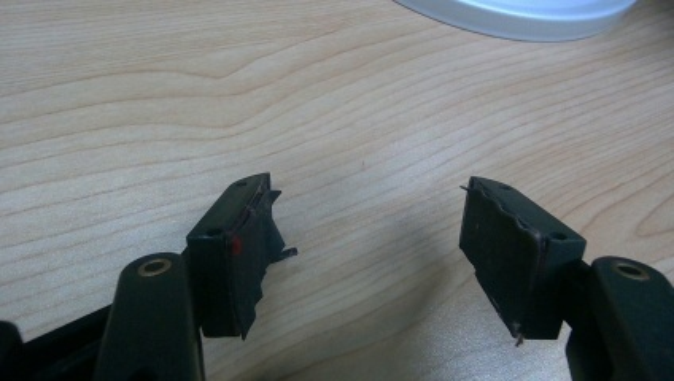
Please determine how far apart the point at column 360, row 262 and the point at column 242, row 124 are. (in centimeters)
6.7 centimeters
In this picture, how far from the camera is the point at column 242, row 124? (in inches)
5.1 inches
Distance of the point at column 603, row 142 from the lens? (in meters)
0.148 meters
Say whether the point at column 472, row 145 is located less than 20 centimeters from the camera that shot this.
yes
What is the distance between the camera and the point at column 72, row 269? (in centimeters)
9.8 centimeters
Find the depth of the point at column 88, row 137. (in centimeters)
11.8 centimeters
